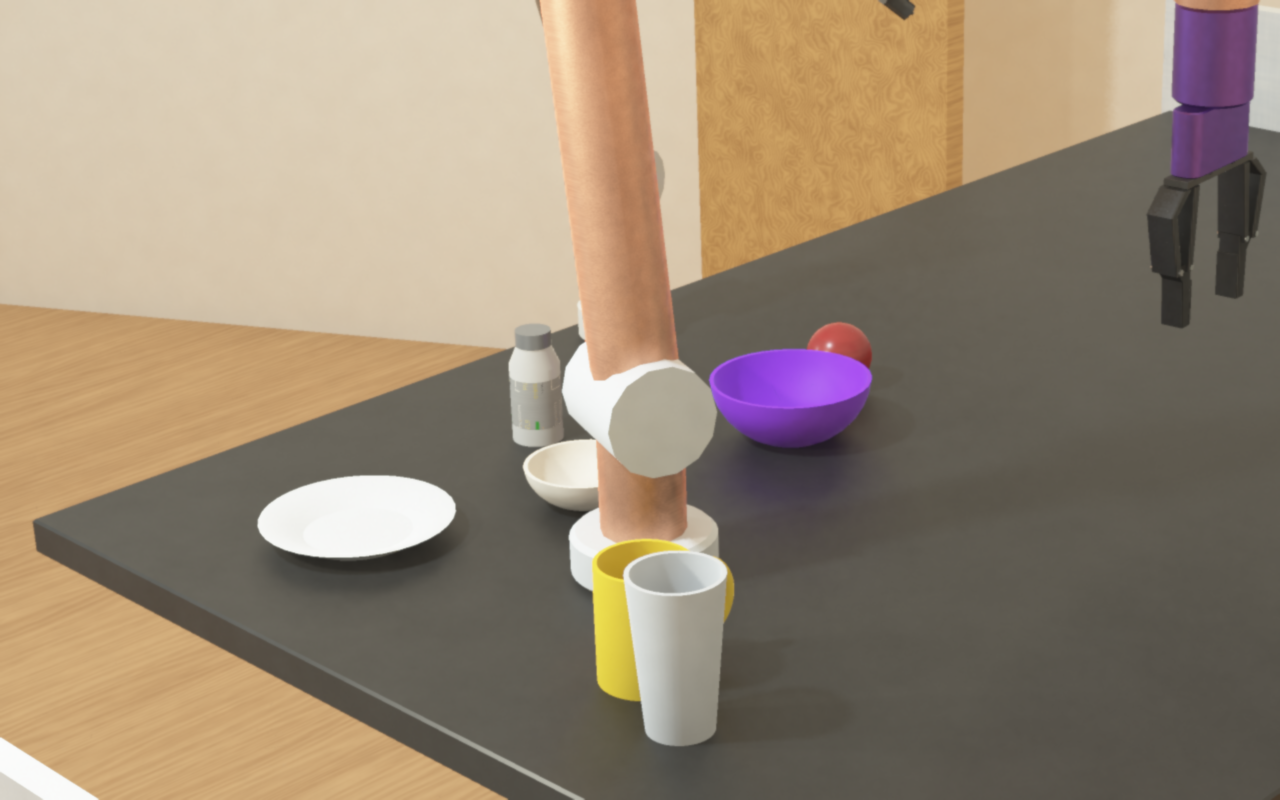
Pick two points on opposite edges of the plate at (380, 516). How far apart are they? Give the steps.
Actual span ≈ 15.0 cm
Opposite edges: (258, 523), (454, 513)
Span in pixels = √((454 − 258)² + (523 − 513)²) = 196 px
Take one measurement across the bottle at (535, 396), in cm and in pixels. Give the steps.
Actual span ≈ 10.3 cm
Opposite edges: (532, 323), (538, 446)
Span in pixels = √((538 − 532)² + (446 − 323)²) = 123 px
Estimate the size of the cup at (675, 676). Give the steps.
Actual span ≈ 12.5 cm
Opposite edges: (675, 551), (675, 745)
Span in pixels = 745 − 551 = 194 px
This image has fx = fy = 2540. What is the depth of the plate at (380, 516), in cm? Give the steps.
Depth = focal length × actual span ÷ span in pixels = 2540 × 15.0 ÷ 196 = 194.4 cm
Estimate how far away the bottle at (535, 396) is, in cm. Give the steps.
Depth = focal length × actual span ÷ span in pixels = 2540 × 10.3 ÷ 123 = 212.7 cm
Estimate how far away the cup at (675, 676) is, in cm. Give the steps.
Depth = focal length × actual span ÷ span in pixels = 2540 × 12.5 ÷ 194 = 163.7 cm
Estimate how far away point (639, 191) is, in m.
1.743
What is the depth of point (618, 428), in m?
1.782
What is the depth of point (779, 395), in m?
2.155
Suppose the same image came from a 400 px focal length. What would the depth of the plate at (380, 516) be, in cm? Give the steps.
Depth = focal length × actual span ÷ span in pixels = 400 × 15.0 ÷ 196 = 30.6 cm
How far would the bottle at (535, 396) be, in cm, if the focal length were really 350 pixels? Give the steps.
Depth = focal length × actual span ÷ span in pixels = 350 × 10.3 ÷ 123 = 29.3 cm
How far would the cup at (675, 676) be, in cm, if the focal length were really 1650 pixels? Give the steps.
Depth = focal length × actual span ÷ span in pixels = 1650 × 12.5 ÷ 194 = 106.3 cm
